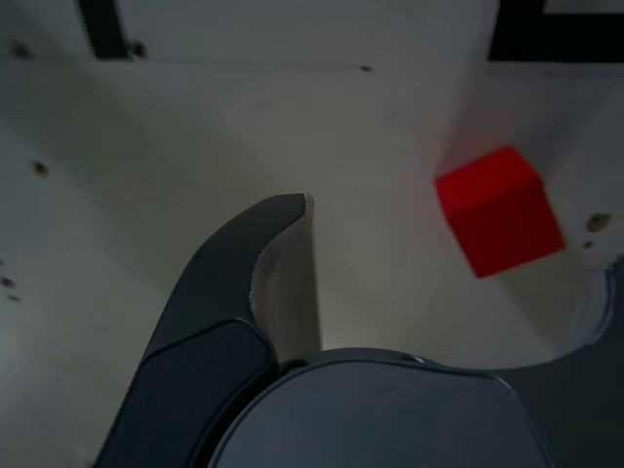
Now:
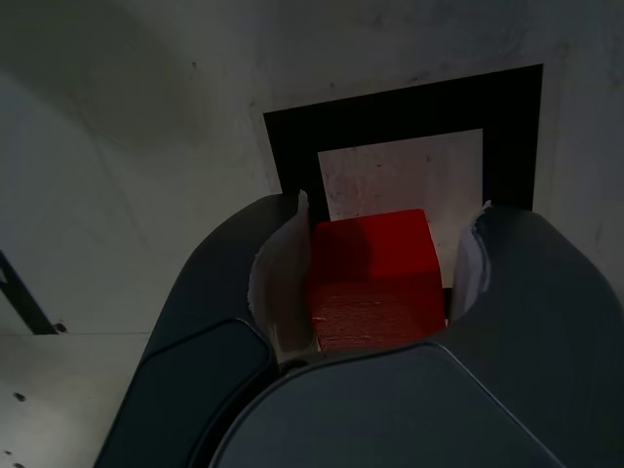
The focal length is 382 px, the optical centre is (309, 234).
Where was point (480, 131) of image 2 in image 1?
out of view
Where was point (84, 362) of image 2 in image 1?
[161, 112]
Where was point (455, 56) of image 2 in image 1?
out of view
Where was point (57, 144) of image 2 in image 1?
out of view
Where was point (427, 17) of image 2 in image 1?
out of view
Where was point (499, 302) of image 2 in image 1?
on the gripper
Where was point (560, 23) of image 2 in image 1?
out of view
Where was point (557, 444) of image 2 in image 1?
on the gripper
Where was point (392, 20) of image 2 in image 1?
out of view
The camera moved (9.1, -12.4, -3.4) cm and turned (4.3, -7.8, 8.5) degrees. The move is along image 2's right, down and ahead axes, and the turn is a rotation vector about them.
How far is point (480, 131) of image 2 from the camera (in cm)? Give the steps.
Same point in image 1: out of view, so can't triangulate
Estimated depth ≈ 13.6 cm
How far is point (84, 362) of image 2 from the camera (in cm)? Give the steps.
Same point in image 1: (161, 112)
Lens distortion: small
Without the rotation = (161, 112) rotated by (-4.3, 7.8, -8.5) degrees = (207, 165)
Shift in y = 165 - 362 = -197 px
Pixels from centre = 165 - 234 = -69 px
Depth = (focal length * move down - pixels from centre * move ahead) / shift = (382 * (-12.4) - (-69) * (-3.4)) / (-197) = (-4736.8 - 234.6) / (-197) = -4971.4 / (-197) = 25.2 cm
